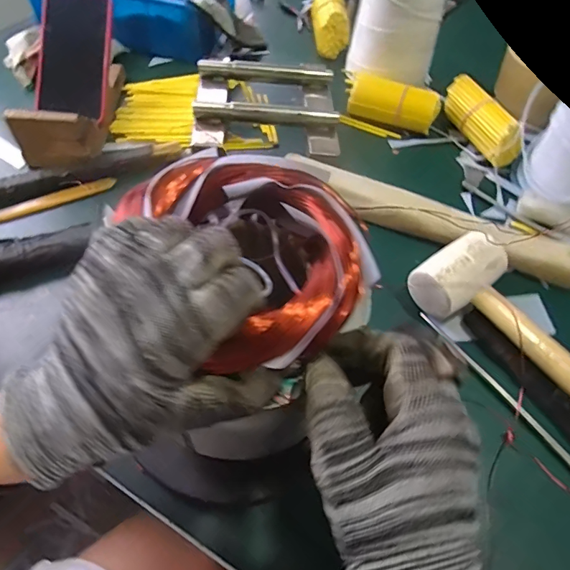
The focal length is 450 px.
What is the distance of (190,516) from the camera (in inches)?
13.00

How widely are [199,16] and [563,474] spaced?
0.691m

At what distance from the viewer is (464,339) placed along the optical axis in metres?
0.428

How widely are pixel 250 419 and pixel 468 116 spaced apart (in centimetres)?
48.8

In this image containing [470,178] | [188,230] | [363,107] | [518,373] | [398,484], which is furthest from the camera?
[363,107]

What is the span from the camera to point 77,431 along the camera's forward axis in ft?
0.639

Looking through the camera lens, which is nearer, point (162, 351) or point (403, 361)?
point (162, 351)

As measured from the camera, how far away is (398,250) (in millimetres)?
481

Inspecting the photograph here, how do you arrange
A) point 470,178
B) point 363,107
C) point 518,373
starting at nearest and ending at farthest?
1. point 518,373
2. point 470,178
3. point 363,107

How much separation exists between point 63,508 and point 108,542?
62.2 cm

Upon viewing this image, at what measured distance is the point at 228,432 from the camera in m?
0.310

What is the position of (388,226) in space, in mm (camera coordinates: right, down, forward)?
(112, -63, 488)

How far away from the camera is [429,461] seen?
0.178m

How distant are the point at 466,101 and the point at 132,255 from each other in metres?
0.545

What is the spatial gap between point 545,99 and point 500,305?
0.961 ft

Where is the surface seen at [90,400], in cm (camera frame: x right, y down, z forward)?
(-8.3, 4.9, 19.1)

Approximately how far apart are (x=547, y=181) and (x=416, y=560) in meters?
0.518

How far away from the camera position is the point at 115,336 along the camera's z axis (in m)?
0.186

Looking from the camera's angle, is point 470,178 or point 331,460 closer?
point 331,460

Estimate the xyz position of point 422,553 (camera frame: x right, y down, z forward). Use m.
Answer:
(0.051, 0.099, 0.166)

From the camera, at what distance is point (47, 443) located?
0.196 m

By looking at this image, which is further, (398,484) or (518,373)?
(518,373)

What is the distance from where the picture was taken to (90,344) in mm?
190
